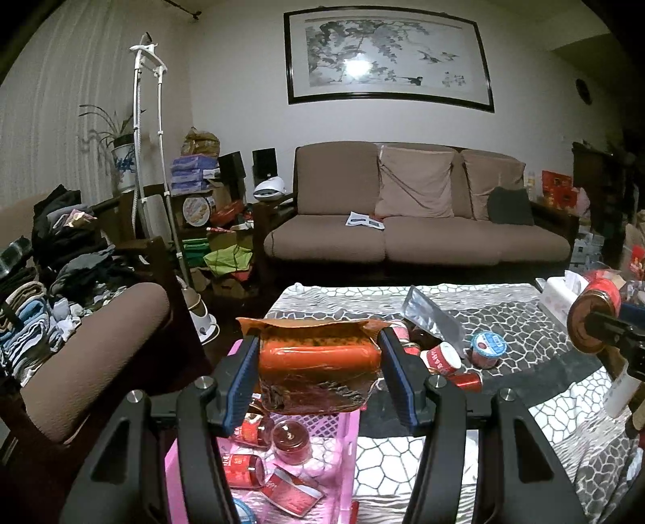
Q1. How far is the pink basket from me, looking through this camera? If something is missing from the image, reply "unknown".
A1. Around 203 mm.

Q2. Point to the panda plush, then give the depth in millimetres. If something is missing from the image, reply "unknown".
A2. unknown

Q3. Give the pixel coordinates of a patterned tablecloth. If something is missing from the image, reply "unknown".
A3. [524, 323]

